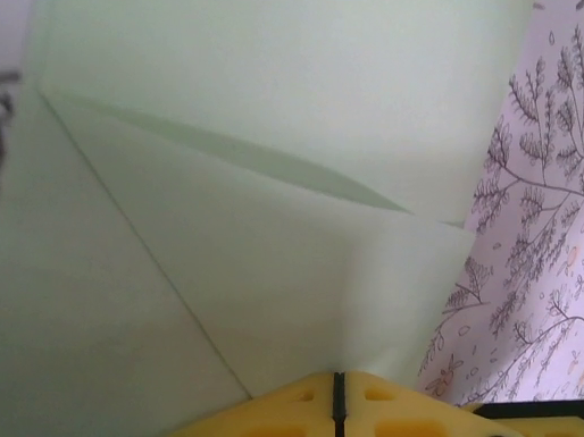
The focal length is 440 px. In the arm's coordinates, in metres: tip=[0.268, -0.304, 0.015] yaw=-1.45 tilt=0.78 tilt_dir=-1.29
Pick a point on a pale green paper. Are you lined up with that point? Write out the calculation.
Pale green paper: pixel (247, 228)
Spot straight below the gripper: (332, 386)
Error right in the picture: about -0.018 m
Error up in the picture: about 0.041 m
Picture right, in the arm's axes = (cos(yaw), sin(yaw)) = (cos(-1.45), sin(-1.45)) = (0.121, -0.993)
Picture up, in the arm's axes = (-sin(yaw), cos(yaw)) = (0.993, 0.121)
Move = error right * picture right + error up * picture up = -0.018 * (0.121, -0.993) + 0.041 * (0.993, 0.121) = (0.039, 0.023) m
Goal = tip + move = (0.268, -0.304) + (0.039, 0.023) = (0.307, -0.281) m
Distance to move = sqrt(0.039^2 + 0.023^2) = 0.045 m
Lined up (within 0.02 m)? 0.045 >= 0.02, so no
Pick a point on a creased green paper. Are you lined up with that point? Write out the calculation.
Creased green paper: pixel (247, 103)
Spot straight below the gripper: (332, 386)
Error right in the picture: about -0.017 m
Error up in the picture: about 0.059 m
Picture right, in the arm's axes = (cos(yaw), sin(yaw)) = (cos(-1.45), sin(-1.45)) = (0.121, -0.993)
Picture up, in the arm's axes = (-sin(yaw), cos(yaw)) = (0.993, 0.121)
Move = error right * picture right + error up * picture up = -0.017 * (0.121, -0.993) + 0.059 * (0.993, 0.121) = (0.057, 0.024) m
Goal = tip + move = (0.268, -0.304) + (0.057, 0.024) = (0.325, -0.280) m
Distance to move = sqrt(0.057^2 + 0.024^2) = 0.062 m
Lined up (within 0.02 m)? 0.062 >= 0.02, so no
